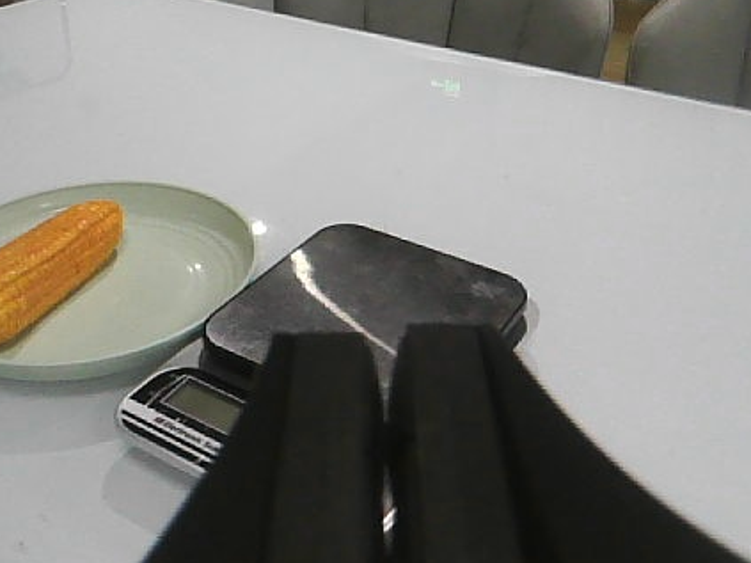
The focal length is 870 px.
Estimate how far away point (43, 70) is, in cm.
87.8
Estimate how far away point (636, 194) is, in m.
0.668
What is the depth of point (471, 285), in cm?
48.6
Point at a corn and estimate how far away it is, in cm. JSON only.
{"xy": [4, 292], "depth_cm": 46.6}
